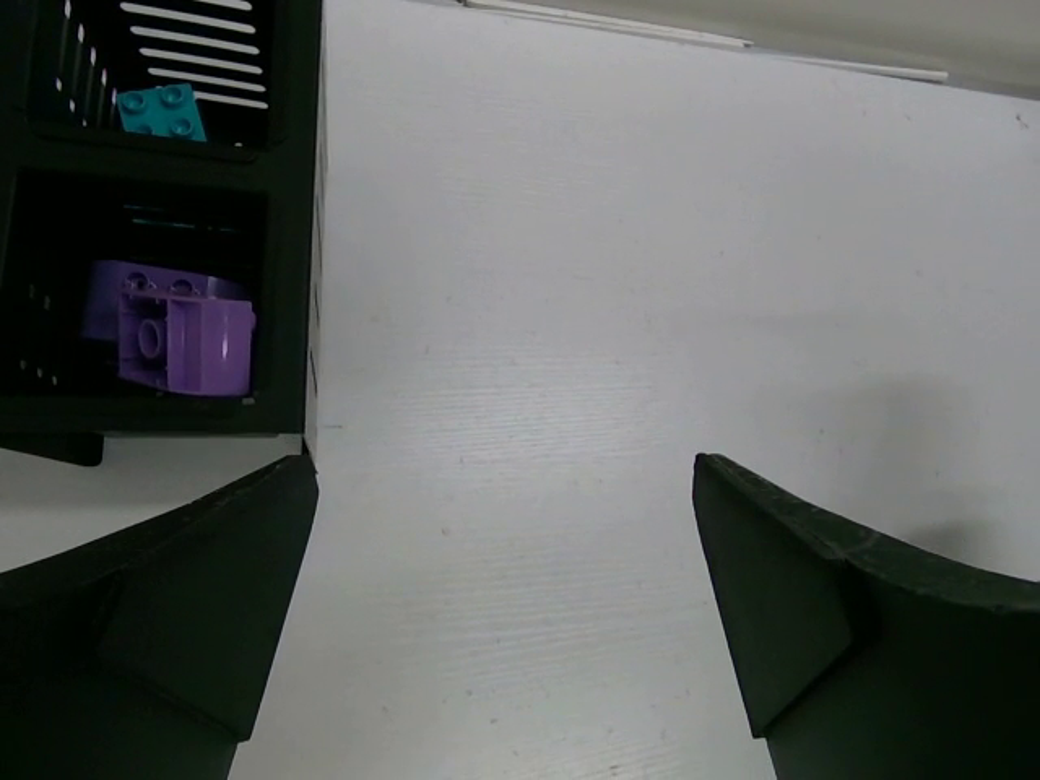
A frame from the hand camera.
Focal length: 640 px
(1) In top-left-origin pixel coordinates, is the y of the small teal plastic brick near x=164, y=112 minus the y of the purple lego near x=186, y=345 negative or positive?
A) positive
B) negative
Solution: B
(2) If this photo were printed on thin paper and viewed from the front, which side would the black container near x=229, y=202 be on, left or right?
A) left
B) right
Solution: A
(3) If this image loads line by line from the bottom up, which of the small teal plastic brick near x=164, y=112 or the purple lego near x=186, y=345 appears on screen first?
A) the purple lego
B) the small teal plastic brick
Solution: A
